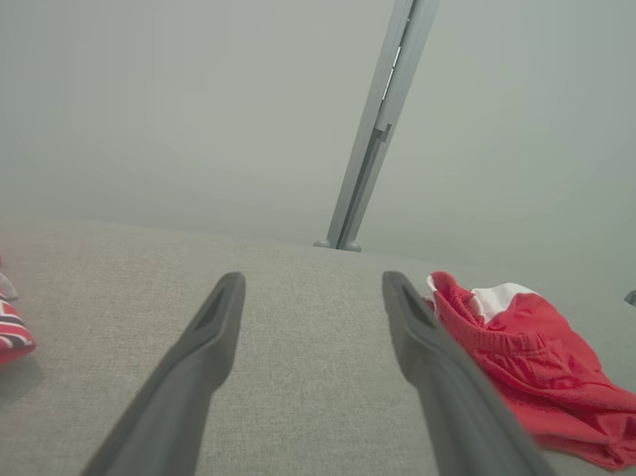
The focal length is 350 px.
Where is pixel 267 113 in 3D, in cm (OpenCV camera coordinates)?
(-8.6, -21.3, 60.8)

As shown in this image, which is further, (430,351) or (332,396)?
(332,396)

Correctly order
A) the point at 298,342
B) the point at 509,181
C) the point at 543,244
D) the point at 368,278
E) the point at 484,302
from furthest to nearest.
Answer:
the point at 543,244 → the point at 509,181 → the point at 368,278 → the point at 484,302 → the point at 298,342

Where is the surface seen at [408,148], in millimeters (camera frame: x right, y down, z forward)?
(179, -177, 692)

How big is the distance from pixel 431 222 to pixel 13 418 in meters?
0.745

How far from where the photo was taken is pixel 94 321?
0.766 ft

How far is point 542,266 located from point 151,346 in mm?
939

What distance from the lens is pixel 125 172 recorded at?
0.606 m

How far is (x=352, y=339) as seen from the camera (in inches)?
10.98

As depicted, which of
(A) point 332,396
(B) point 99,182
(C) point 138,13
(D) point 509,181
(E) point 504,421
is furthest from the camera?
(D) point 509,181

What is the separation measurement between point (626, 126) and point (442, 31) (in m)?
0.472

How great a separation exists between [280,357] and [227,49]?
1.654 feet

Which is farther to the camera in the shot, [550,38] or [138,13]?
[550,38]

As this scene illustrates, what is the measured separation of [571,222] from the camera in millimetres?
816

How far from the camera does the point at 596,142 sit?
28.76 inches

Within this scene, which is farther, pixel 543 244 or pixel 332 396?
pixel 543 244

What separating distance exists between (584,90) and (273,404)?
32.56 inches

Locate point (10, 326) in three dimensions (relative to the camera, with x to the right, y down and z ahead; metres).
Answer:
(-0.157, 0.045, 0.170)

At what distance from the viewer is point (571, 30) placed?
2.049 ft

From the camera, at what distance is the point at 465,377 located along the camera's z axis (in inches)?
2.65

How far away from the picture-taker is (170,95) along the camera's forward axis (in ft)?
1.862

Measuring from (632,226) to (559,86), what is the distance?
450mm

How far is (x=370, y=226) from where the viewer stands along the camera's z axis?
0.761 m
